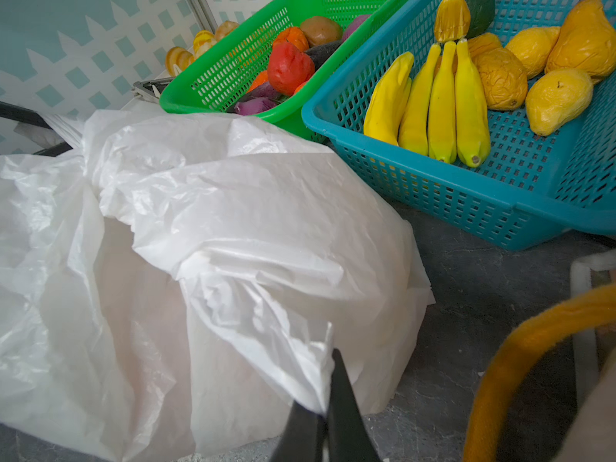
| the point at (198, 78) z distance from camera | 0.416m. |
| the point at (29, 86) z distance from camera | 0.517m. |
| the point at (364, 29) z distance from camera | 0.295m. |
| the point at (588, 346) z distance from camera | 0.185m. |
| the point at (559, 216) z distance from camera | 0.138m. |
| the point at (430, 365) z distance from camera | 0.210m. |
